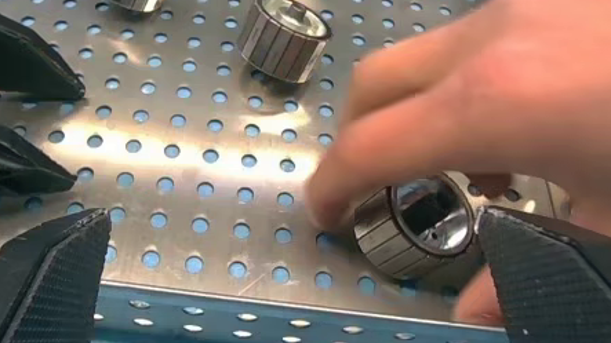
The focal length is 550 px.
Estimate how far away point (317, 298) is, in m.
0.183
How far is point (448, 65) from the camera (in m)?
0.151
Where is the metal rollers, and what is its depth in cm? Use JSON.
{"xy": [282, 33], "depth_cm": 21.6}
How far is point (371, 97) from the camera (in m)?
0.175
